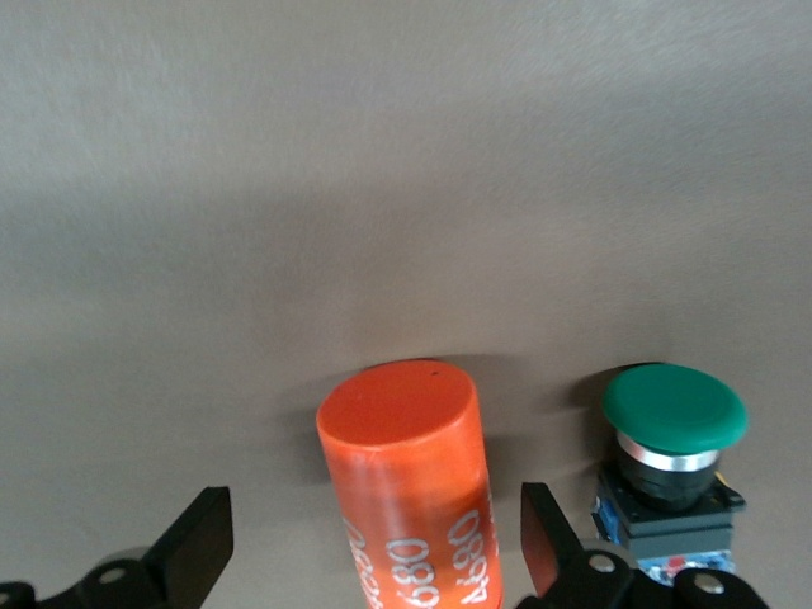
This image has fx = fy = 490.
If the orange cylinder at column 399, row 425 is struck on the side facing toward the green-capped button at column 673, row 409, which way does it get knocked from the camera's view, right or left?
left
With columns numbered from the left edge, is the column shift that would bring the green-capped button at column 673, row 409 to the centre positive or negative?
negative
